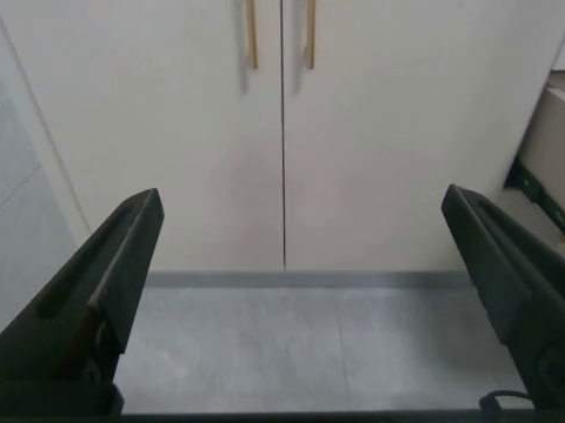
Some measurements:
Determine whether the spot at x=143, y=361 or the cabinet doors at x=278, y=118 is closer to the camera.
From the camera's viewpoint, the closer of the spot at x=143, y=361 and the cabinet doors at x=278, y=118 is the cabinet doors at x=278, y=118.
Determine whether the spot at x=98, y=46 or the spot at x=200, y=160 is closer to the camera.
From the camera's viewpoint, the closer of the spot at x=98, y=46 and the spot at x=200, y=160 is the spot at x=98, y=46.
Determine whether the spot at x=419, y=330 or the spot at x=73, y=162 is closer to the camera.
From the camera's viewpoint, the closer of the spot at x=419, y=330 and the spot at x=73, y=162 is the spot at x=73, y=162.
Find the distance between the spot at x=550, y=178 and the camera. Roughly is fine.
The distance between the lens and the spot at x=550, y=178 is 59 centimetres.
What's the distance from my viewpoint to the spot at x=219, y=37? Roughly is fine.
The spot at x=219, y=37 lies at roughly 55 centimetres from the camera.
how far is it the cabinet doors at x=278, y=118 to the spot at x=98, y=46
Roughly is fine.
As the crow flies, the cabinet doors at x=278, y=118 to the spot at x=98, y=46 is 29 centimetres.
